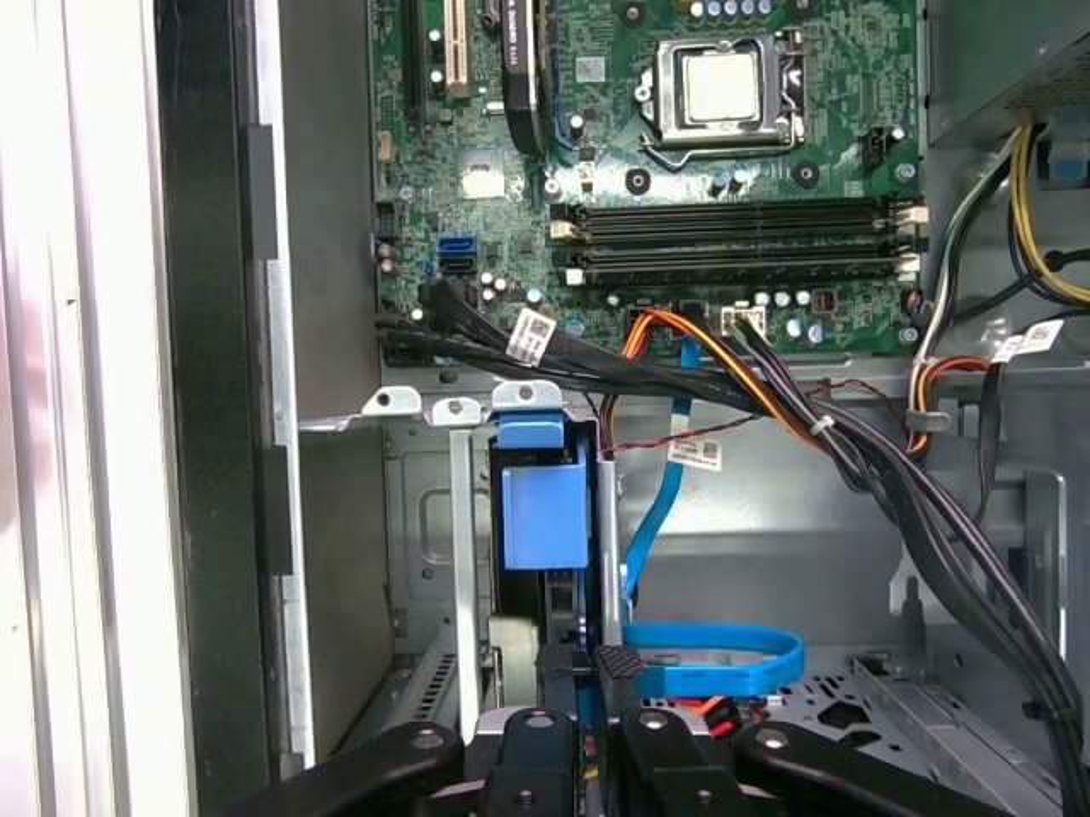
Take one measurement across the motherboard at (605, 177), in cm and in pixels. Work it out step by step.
True size ≈ 24.5 cm
Edge pixels: (375, 177), (918, 177)
Size in the image = 918 − 375 = 543 px
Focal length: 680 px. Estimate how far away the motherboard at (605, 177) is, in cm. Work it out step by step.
Depth = focal length × true size / size in the image = 680 × 24.5 / 543 = 30.7 cm
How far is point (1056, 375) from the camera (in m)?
0.212
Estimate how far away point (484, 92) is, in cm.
30.6
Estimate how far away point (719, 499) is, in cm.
32.6
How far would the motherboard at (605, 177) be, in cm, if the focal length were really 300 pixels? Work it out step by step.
Depth = focal length × true size / size in the image = 300 × 24.5 / 543 = 13.5 cm
